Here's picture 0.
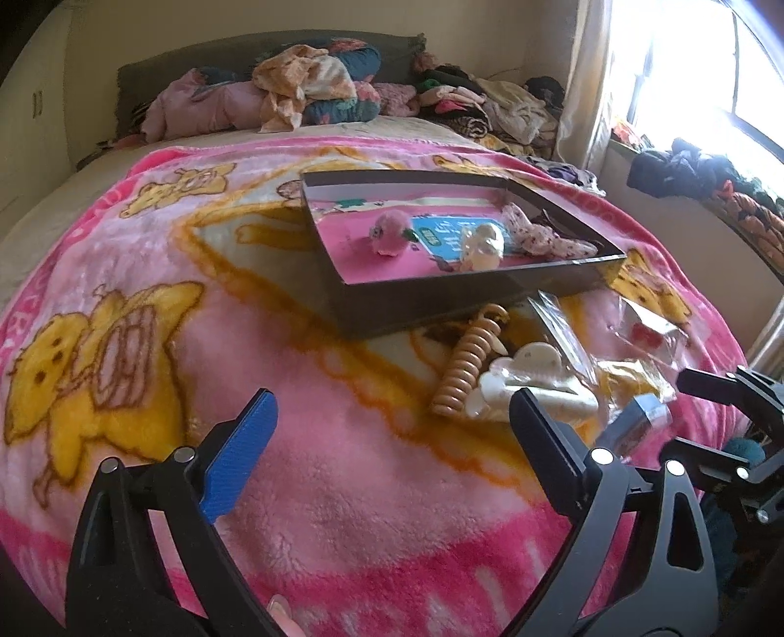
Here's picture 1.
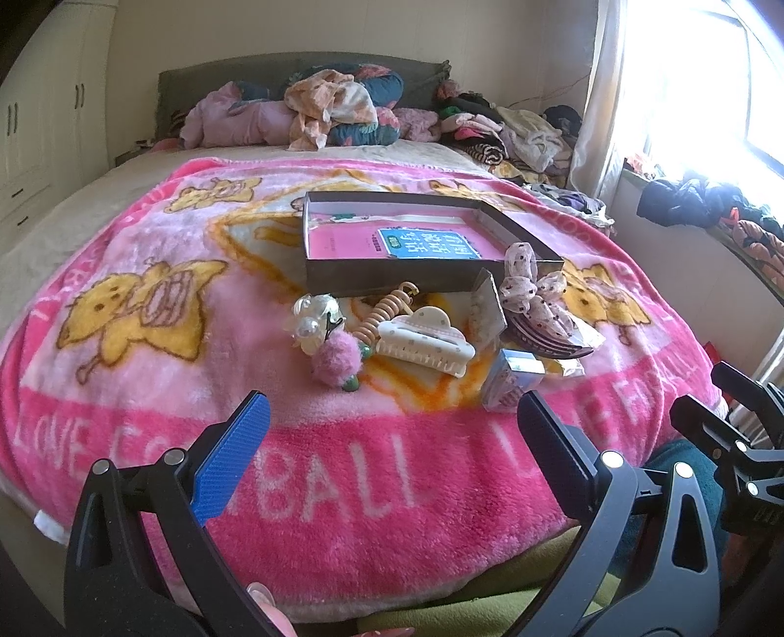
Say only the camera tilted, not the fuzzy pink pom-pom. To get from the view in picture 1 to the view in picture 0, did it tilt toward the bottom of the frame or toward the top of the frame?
Toward the bottom of the frame
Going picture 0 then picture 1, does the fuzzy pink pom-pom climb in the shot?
No
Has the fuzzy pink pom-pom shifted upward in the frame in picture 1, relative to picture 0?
No
